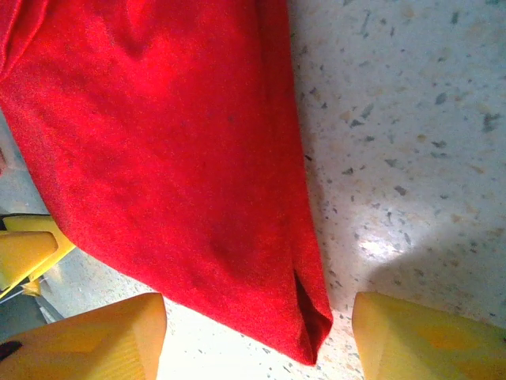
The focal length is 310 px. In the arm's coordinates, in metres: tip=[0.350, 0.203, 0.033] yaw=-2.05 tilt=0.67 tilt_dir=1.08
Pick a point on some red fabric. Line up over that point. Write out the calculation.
Red fabric: at (150, 111)
Where the gripper would land: (290, 277)
Offset right in the picture ≈ -0.062 m
Offset up in the picture ≈ 0.049 m
Picture right, in the arm's axes = (cos(yaw), sin(yaw)) = (cos(-2.05), sin(-2.05)) = (-0.461, -0.887)
Picture up, in the arm's axes = (-sin(yaw), cos(yaw)) = (0.887, -0.461)
Move = offset right × picture right + offset up × picture up = -0.062 × (-0.461, -0.887) + 0.049 × (0.887, -0.461) = (0.072, 0.032) m
Target = tip + move = (0.350, 0.203) + (0.072, 0.032) = (0.422, 0.235) m
Length of the move = √(0.072² + 0.032²) = 0.079 m
Lined up already (within 0.02 m)? 0.079 ≥ 0.02, so no
